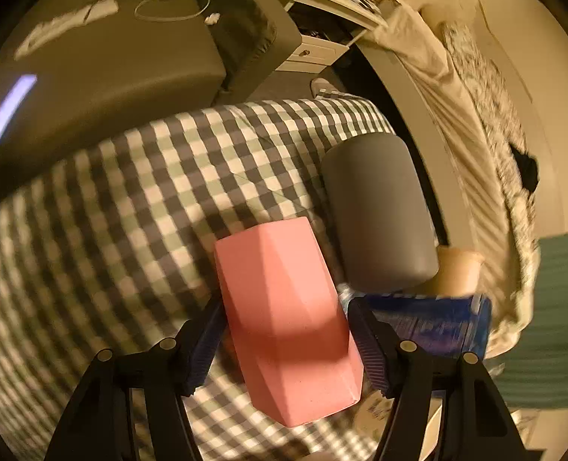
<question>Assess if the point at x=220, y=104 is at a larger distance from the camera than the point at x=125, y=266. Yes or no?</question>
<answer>Yes.</answer>
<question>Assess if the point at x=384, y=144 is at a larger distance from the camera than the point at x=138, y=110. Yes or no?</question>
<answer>No.</answer>
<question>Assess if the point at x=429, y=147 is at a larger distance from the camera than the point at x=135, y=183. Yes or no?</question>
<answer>Yes.</answer>
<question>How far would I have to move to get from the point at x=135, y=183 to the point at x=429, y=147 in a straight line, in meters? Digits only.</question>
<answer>1.039</answer>
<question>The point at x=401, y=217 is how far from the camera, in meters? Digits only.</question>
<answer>0.126</answer>
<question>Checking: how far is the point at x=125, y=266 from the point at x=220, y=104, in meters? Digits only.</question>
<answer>0.533</answer>
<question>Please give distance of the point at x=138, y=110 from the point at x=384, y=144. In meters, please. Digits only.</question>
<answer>0.482</answer>
